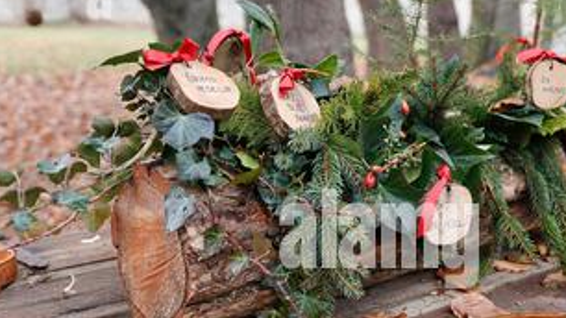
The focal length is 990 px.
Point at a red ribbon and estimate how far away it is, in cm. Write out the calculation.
Position in the image: (433, 200)
Edge pixels: (418, 237), (446, 165)
Span in pixels = sqrt((446 - 418)**2 + (237 - 165)**2) = 77 px
Actual span ~ 7.4 cm
Distance = focal length * actual span / span in pixels = 990 * 7.4 / 77 = 95.1 cm
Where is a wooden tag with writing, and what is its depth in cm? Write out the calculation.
Position in the image: (202, 89)
Edge pixels: (169, 73), (235, 106)
Span in pixels = sqrt((235 - 169)**2 + (106 - 73)**2) = 74 px
Actual span ~ 7.0 cm
Distance = focal length * actual span / span in pixels = 990 * 7.0 / 74 = 93.6 cm
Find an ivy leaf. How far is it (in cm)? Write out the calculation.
Position in the image: (182, 126)
Edge pixels: (152, 119), (213, 134)
Span in pixels = sqrt((213 - 152)**2 + (134 - 119)**2) = 63 px
Actual span ~ 5.8 cm
Distance = focal length * actual span / span in pixels = 990 * 5.8 / 63 = 91.1 cm
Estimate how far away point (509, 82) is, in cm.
122.0
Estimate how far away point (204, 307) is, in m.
0.94
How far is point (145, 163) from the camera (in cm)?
95.1
